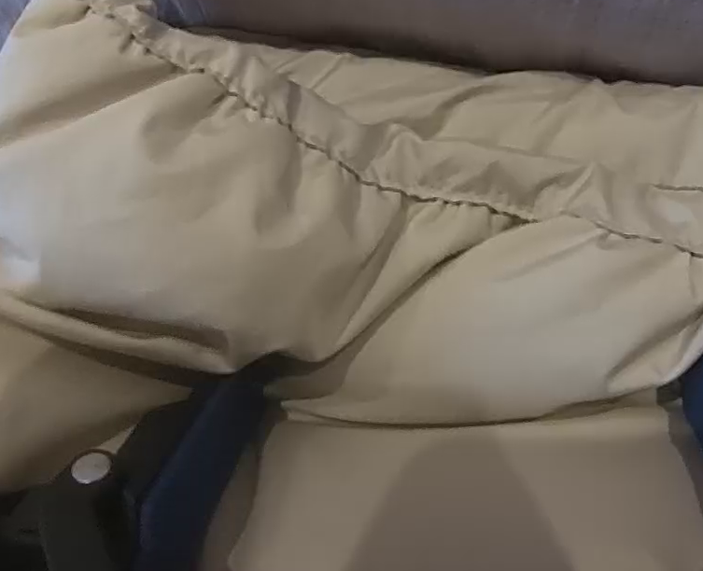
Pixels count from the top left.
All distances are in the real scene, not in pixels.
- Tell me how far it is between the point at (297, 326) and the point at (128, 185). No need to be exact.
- 37mm
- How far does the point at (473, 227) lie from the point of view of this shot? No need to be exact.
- 99mm
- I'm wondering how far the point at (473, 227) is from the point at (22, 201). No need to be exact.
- 81mm
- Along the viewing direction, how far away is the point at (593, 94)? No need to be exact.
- 107mm
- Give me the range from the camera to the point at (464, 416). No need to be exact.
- 101mm
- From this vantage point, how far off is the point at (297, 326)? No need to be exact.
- 99mm
